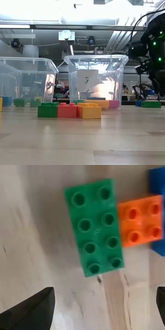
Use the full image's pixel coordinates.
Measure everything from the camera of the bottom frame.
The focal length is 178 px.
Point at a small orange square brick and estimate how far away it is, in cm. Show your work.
Location: (140, 218)
Edges: (139, 199), (145, 242)
Span in the image = sqrt((145 - 139)^2 + (242 - 199)^2) = 43 px
Actual span ≈ 3.2 cm
Depth = focal length * actual span / span in the image = 178 * 3.2 / 43 = 13.2 cm
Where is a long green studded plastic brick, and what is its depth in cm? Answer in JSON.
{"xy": [94, 227], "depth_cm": 11.8}
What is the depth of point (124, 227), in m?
0.126
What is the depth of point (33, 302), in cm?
8.2
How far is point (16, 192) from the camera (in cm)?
12.0
